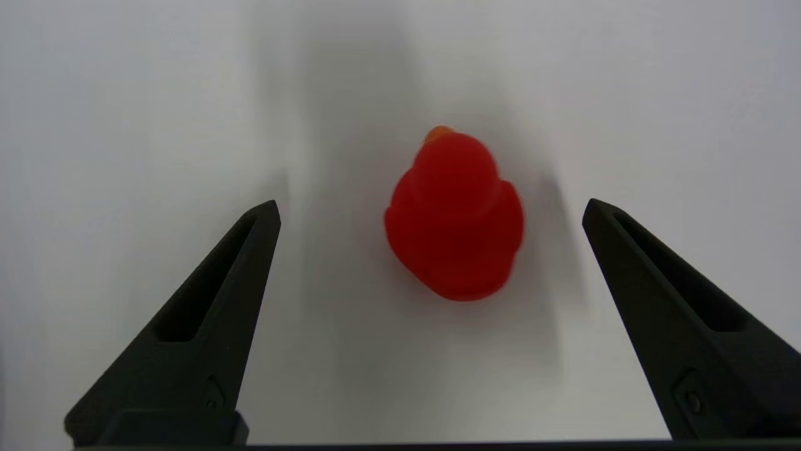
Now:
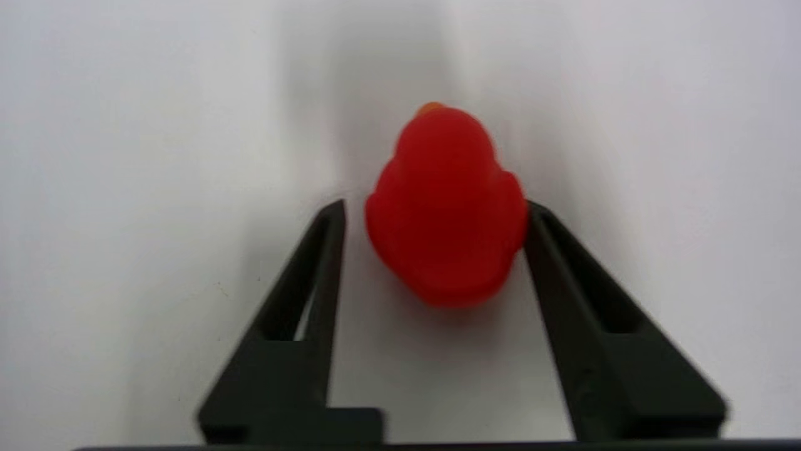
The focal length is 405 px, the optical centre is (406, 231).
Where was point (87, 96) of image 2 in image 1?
[100, 125]
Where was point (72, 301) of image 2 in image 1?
[107, 317]
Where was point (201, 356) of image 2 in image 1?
hidden
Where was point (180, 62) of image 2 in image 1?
[186, 90]
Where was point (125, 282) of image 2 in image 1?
[155, 298]
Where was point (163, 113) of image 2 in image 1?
[175, 139]
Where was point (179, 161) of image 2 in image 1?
[194, 184]
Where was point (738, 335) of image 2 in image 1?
hidden
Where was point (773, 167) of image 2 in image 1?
[716, 166]
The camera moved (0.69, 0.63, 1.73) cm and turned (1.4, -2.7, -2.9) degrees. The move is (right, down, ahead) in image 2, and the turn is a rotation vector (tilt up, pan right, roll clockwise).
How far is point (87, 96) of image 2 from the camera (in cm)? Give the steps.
In image 1: (100, 125)
Lens distortion: small
With the camera's turn undone = (100, 125) rotated by (-1.4, 2.7, 2.9) degrees = (136, 125)
Shift in x = 136 − 87 = 49 px
Pixels from centre = 136 − 406 = -270 px
Depth = (focal length × move right − pixels from centre × move ahead) / shift = (405 × 0.69 − (-270) × 1.73) / 49 = (279.45 − (-467.1)) / 49 = 746.55 / 49 = 15.2 cm
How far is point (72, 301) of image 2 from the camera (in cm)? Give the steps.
In image 1: (107, 317)
Lens distortion: small
With the camera's turn undone = (107, 317) rotated by (-1.4, 2.7, 2.9) degrees = (130, 310)
Shift in x = 130 − 72 = 58 px
Pixels from centre = 130 − 406 = -276 px
Depth = (focal length × move right − pixels from centre × move ahead) / shift = (405 × 0.69 − (-276) × 1.73) / 58 = (279.45 − (-477.48)) / 58 = 756.93 / 58 = 13.1 cm
